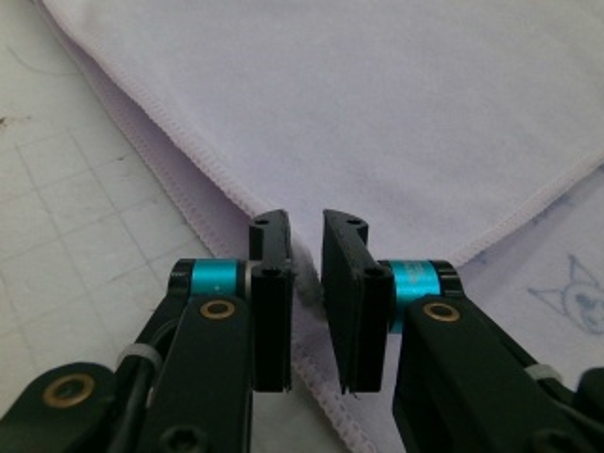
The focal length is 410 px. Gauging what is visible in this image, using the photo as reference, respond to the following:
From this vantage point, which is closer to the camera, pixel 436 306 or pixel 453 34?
pixel 436 306

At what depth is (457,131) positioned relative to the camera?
0.636 ft

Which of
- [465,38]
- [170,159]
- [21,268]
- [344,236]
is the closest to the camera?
[344,236]

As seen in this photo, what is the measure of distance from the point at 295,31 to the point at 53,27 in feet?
0.404

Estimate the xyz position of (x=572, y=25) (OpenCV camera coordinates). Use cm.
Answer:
(17.1, -12.8, 27.5)

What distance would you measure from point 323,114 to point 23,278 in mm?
133

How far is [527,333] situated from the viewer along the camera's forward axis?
0.139 meters

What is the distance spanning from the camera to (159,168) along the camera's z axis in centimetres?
15.2

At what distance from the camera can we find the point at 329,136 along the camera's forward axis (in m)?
0.177

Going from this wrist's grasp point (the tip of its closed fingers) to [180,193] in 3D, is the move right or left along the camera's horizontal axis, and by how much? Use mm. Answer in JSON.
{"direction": "left", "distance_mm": 43}

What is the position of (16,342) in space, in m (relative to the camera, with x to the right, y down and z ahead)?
(-0.079, 0.032, 0.106)

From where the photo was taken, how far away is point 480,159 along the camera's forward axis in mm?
185

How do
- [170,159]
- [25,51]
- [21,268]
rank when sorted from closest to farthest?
[21,268]
[170,159]
[25,51]

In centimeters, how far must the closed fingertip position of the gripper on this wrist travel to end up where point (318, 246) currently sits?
2.1

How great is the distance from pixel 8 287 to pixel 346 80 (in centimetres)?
16.6

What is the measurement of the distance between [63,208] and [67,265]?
0.92 inches

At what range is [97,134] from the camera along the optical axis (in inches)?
6.16

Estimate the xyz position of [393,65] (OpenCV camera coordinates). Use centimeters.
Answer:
(4.7, -8.3, 21.6)

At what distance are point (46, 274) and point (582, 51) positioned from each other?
304 mm

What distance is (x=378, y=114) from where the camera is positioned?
0.191 meters

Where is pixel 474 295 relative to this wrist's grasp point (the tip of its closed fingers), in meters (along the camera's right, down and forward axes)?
(0.059, 0.016, 0.029)

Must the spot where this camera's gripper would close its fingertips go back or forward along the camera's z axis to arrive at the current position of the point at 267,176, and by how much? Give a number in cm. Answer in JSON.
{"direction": "forward", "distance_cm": 4.4}

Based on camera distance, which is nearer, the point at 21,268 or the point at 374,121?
the point at 21,268

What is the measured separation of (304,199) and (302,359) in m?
0.069

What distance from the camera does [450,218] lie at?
0.160m

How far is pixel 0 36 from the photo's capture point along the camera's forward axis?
0.184 m

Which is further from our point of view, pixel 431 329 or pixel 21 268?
pixel 21 268
